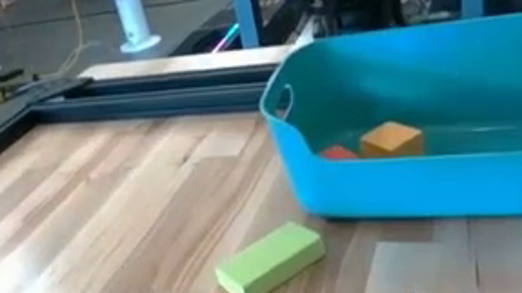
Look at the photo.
When the orange block located at (393,139) and the green block located at (259,268) are slid together sideways, which edge of the orange block located at (393,139) makes contact, right or left?
Answer: left
If pixels are streamed from the bottom row upward, does the orange block located at (393,139) arrive after the green block located at (259,268)?
Answer: yes
After turning the image a quarter turn clockwise, would the green block located at (259,268) sit above or below the orange block located at (393,139)?
Answer: above
If a robot planned a grasp for the teal tray located at (510,84) assuming it was the size of the green block located at (259,268), would it overestimate or underestimate the object's width?
Answer: underestimate
If the teal tray located at (510,84) were set centered on the green block located at (259,268), would some of the green block located at (259,268) still show around it when seen from above?
Answer: no
